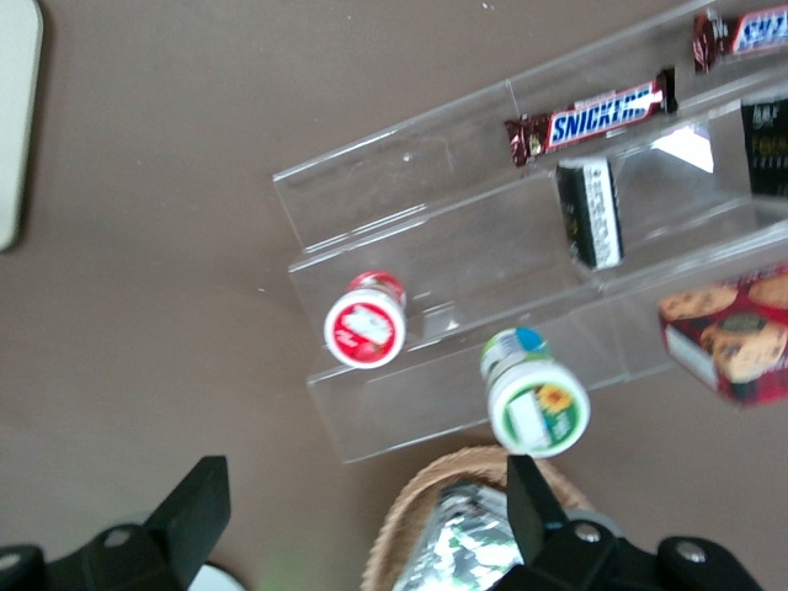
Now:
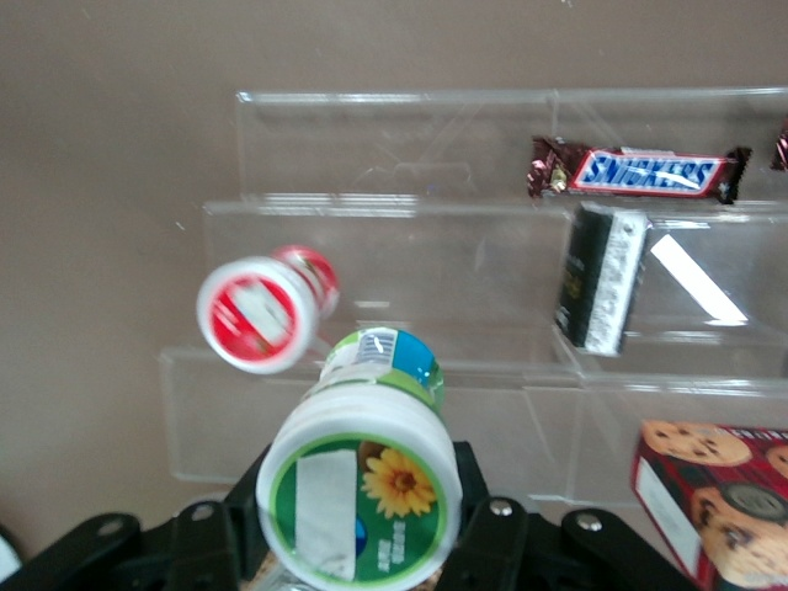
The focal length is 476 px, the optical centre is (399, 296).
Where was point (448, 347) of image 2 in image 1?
[498, 304]
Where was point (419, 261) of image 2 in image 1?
[451, 247]
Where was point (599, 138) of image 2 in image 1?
[554, 103]
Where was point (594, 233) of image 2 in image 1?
[572, 184]
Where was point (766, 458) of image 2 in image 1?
[747, 295]
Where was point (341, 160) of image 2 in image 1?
[364, 195]
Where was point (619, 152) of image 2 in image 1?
[573, 108]
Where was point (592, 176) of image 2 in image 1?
[559, 135]
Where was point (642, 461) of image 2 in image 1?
[666, 331]
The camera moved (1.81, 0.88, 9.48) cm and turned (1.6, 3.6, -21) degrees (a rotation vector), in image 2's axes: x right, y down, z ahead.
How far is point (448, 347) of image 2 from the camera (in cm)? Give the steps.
In image 1: (498, 304)
Lens distortion: small
With the camera's turn undone = (498, 304) rotated by (-1.6, -3.6, 21) degrees = (456, 346)
Shift in x = 456 - 448 = 8 px, too small to triangulate
Estimated depth ≈ 40.0 cm
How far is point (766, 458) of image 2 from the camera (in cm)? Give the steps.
In image 1: (747, 295)
Lens distortion: small
With the camera's turn undone = (747, 295) rotated by (-1.6, -3.6, 21) degrees = (681, 423)
Shift in x = 681 - 766 = -85 px
Pixels from centre = 681 - 399 = 282 px
Depth = (focal length × move right - pixels from centre × move ahead) / shift = (476 × 1.81 - 282 × 9.48) / (-85) = (861.56 - 2673.36) / (-85) = -1811.8 / (-85) = 21.3 cm
